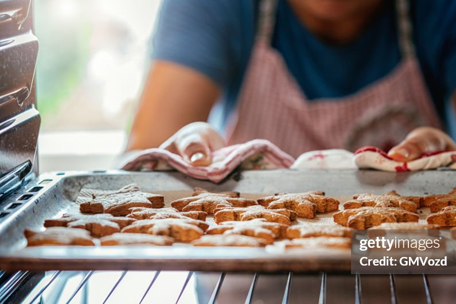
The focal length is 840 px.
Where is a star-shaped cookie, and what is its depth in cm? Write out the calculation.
Pixel: (92, 223)
Endpoints: (45, 222), (133, 221)
Size in pixels = sqrt((133 - 45)^2 + (222 - 221)^2) = 88 px
True size: about 7.0 cm
Depth = focal length * true size / size in pixels = 840 * 7.0 / 88 = 66.8 cm
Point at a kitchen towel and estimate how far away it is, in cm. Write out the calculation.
Pixel: (219, 160)
Endpoints: (120, 167), (291, 156)
Size in pixels = sqrt((291 - 120)^2 + (167 - 156)^2) = 171 px
True size: about 15.9 cm
Depth = focal length * true size / size in pixels = 840 * 15.9 / 171 = 78.1 cm
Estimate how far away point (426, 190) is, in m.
0.759
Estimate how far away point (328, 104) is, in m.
1.051
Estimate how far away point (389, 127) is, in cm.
104.7
